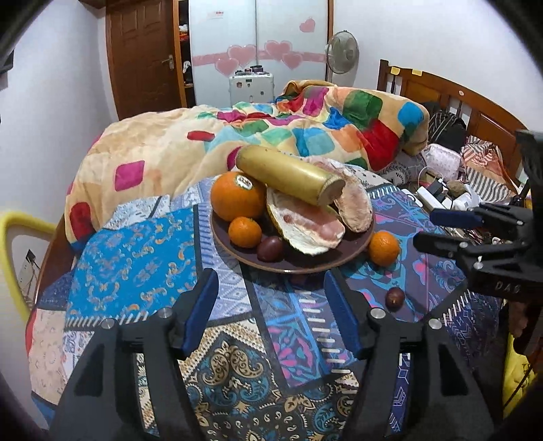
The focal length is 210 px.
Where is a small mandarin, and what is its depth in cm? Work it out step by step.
Pixel: (245, 231)
Edges: (228, 229), (261, 236)
Size in the image = √((261 - 228)² + (236 - 229)²) = 34 px
Physical size ≈ 3.3 cm
Distance from the camera = focal length · physical size / size in the image = 210 · 3.3 / 34 = 20.4 cm
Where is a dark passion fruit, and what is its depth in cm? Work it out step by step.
Pixel: (270, 248)
Edges: (256, 249), (284, 249)
Size in the image = 284 - 256 = 28 px
Physical size ≈ 2.5 cm
Distance from the camera = focal length · physical size / size in the image = 210 · 2.5 / 28 = 18.8 cm
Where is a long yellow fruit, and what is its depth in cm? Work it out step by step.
Pixel: (288, 175)
Edges: (281, 192), (296, 156)
Size in the image = √((296 - 281)² + (192 - 156)²) = 39 px
Physical size ≈ 3.7 cm
Distance from the camera = focal length · physical size / size in the image = 210 · 3.7 / 39 = 19.9 cm
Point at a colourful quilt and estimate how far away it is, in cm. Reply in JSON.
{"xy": [272, 136], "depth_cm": 54.9}
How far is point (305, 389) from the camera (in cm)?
11.3
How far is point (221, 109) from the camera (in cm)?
89.5
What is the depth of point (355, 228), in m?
0.201
